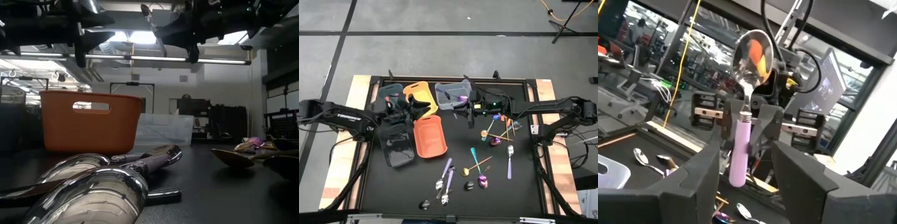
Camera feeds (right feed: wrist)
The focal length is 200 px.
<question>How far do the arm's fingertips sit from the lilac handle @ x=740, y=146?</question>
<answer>Looks like 3.7 in.</answer>
